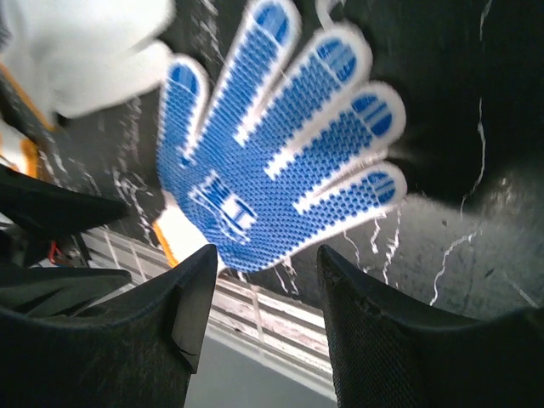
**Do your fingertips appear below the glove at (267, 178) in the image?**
Yes

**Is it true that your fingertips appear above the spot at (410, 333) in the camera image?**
Yes

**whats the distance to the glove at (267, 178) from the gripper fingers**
About 65 millimetres

